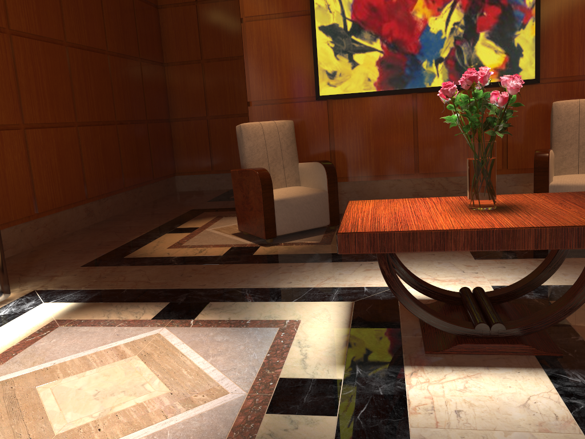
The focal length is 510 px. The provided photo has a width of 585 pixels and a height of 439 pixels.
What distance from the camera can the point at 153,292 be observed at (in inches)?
120

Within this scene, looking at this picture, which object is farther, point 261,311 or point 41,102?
point 41,102

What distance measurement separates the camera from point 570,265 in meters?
3.01

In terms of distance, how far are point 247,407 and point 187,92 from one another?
6200mm

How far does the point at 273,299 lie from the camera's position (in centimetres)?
280

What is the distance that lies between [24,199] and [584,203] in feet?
13.8

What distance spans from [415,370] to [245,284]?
138 centimetres

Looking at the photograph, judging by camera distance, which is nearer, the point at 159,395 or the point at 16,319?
the point at 159,395

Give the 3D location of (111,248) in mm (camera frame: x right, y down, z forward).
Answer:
(-1527, 418, 4262)

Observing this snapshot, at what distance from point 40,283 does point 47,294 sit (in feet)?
0.94

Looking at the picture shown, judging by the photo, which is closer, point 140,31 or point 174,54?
point 140,31

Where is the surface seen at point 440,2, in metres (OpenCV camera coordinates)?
(1.32, -1.75, 4.50)

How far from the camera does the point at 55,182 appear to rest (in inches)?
190

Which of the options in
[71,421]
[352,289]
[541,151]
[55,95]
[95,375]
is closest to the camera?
[71,421]

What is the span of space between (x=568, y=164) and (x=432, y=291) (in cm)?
241

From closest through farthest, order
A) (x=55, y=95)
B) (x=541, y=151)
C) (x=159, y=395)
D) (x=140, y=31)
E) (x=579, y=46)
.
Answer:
(x=159, y=395) → (x=541, y=151) → (x=579, y=46) → (x=55, y=95) → (x=140, y=31)

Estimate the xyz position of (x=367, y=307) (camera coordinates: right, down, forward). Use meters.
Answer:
(0.38, 0.55, 2.58)

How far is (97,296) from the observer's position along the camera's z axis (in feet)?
9.99

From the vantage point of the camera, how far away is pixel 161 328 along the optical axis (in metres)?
2.49

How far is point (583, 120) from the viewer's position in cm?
403

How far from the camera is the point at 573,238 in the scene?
1784mm

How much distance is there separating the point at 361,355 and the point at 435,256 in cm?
149

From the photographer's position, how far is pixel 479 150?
211cm
